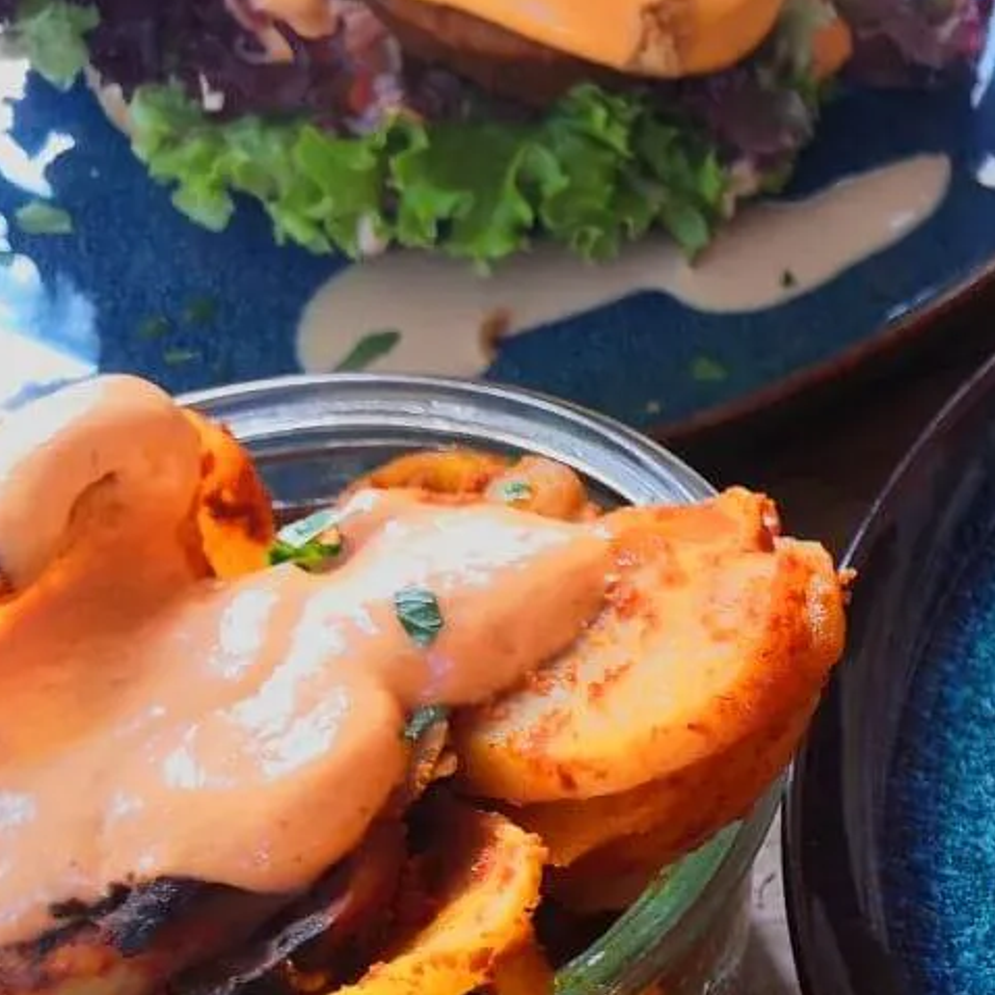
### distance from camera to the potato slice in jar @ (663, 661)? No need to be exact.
0.35 meters.

